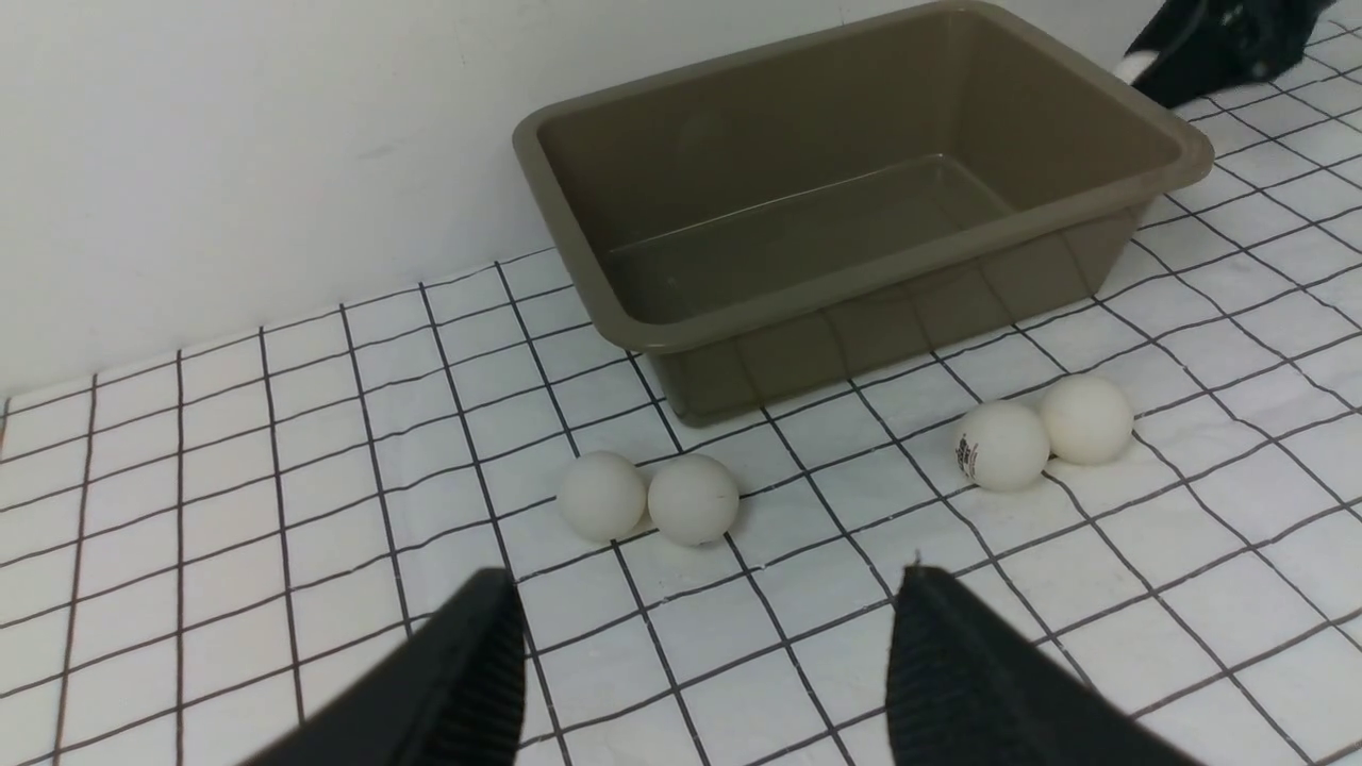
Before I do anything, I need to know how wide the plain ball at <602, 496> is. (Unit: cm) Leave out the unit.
3.8
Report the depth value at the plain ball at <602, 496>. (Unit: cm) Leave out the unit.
42.5
